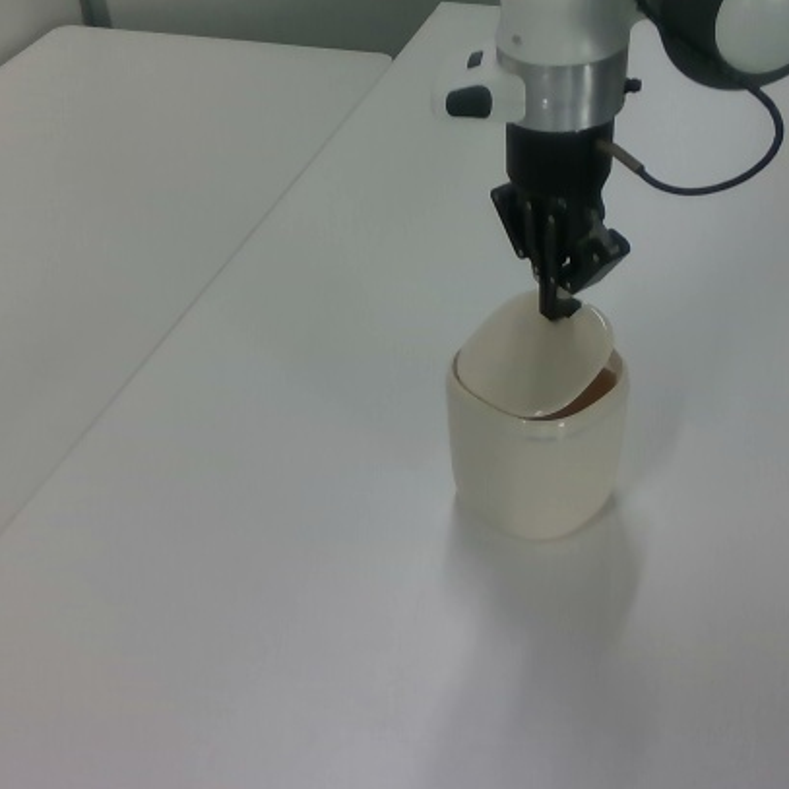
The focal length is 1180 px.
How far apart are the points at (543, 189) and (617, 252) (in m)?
0.070
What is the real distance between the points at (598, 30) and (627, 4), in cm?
3.0
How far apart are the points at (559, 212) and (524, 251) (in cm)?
6.8
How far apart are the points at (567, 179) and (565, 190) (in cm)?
0.9
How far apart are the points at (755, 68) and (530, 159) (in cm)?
18.0
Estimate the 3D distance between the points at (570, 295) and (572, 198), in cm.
9.8
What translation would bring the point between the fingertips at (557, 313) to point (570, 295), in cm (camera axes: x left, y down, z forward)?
-0.6, -1.3, -2.6
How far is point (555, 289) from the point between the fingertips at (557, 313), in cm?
3.4
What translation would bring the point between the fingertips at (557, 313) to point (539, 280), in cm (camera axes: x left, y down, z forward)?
1.6, -2.5, -1.9
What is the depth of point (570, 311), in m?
0.907
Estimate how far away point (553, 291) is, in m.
0.895
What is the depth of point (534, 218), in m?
0.865
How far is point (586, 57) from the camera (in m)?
0.746
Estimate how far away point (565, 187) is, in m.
0.810
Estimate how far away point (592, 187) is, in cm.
81.5
